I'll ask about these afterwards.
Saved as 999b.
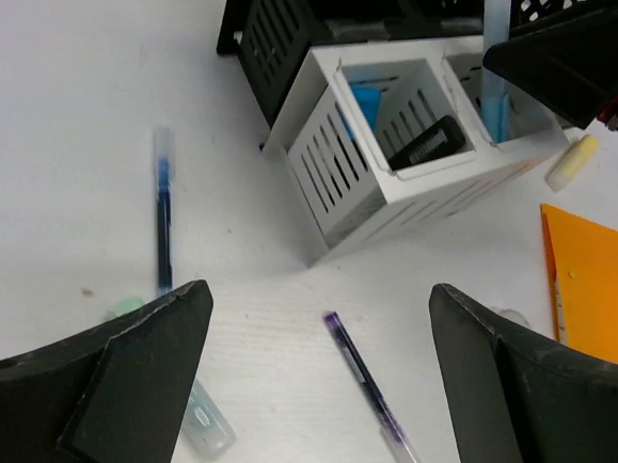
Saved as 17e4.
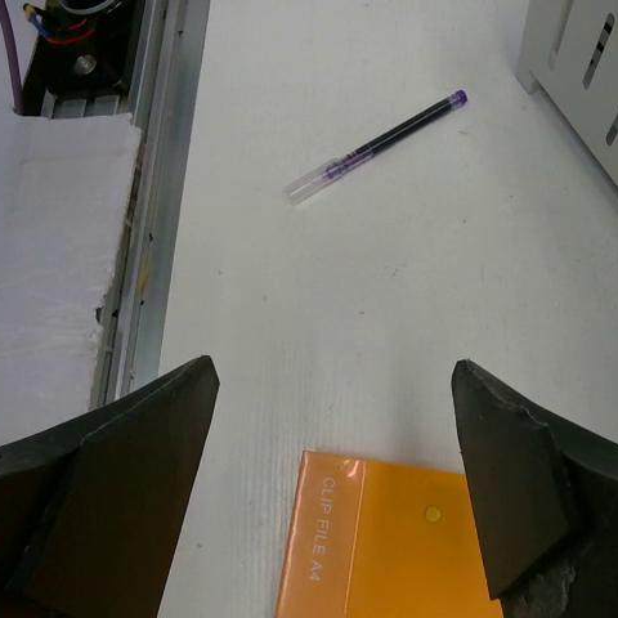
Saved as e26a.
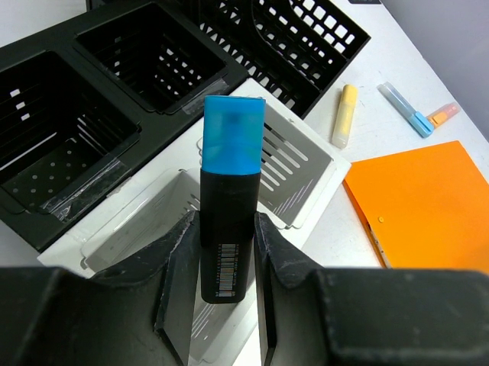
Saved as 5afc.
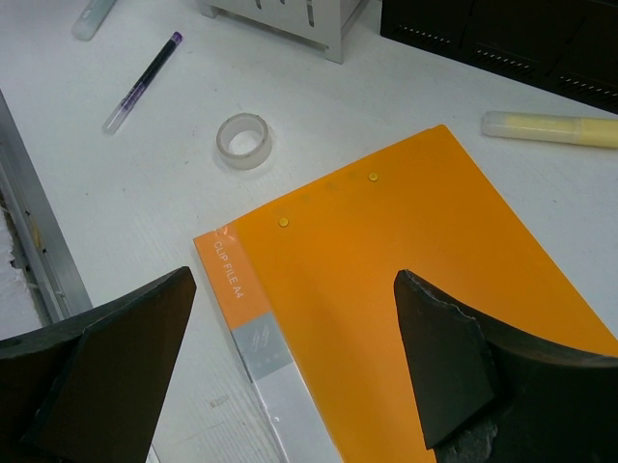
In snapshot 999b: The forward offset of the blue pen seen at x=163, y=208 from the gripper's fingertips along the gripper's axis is 13.2 cm.
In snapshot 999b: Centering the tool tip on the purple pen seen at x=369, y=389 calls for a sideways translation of 3.2 cm right.
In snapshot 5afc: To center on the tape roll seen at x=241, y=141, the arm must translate left.
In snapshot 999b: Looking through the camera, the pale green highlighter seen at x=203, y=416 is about 27.0 cm away.
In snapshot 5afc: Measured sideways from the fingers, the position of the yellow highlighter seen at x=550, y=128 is 21.3 cm right.
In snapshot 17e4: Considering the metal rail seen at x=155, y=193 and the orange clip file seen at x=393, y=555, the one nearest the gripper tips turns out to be the orange clip file.
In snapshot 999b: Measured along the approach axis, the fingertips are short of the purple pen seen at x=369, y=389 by 3.7 cm.
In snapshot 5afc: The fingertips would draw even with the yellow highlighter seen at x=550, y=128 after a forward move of 19.6 cm.
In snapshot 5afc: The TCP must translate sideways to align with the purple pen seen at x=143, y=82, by 17.4 cm left.
